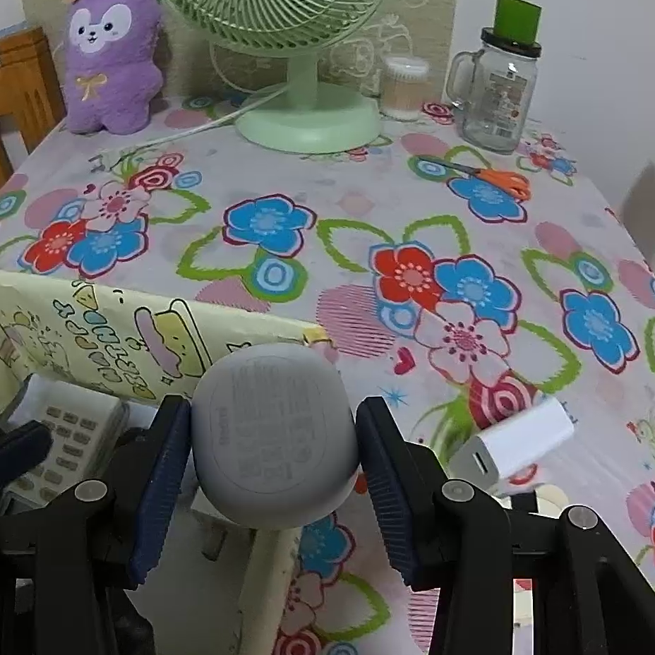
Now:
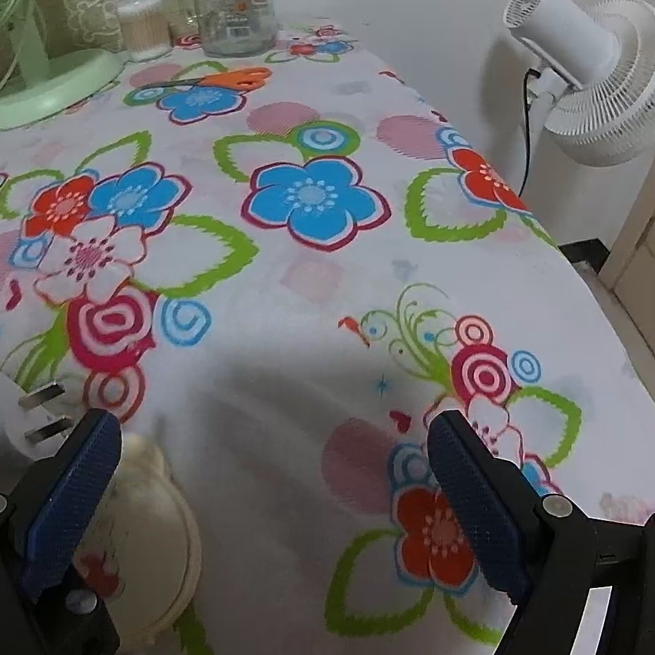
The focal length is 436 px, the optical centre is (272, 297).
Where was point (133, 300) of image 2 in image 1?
[516, 389]
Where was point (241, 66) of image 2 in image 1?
[501, 166]
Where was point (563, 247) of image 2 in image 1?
hidden
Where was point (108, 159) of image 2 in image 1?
[431, 236]
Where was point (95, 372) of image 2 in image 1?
hidden
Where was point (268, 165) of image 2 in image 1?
[566, 289]
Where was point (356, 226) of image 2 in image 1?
[625, 357]
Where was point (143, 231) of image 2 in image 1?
[500, 328]
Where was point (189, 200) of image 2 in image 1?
[524, 307]
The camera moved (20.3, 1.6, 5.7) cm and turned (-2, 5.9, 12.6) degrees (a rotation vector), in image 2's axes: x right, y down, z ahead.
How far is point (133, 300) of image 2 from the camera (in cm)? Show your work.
In image 1: (516, 389)
Lens distortion: too large to triangulate
Depth ≈ 20.1 cm
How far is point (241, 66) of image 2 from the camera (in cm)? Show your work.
In image 1: (501, 166)
Lens distortion: too large to triangulate
Depth ≈ 38.5 cm
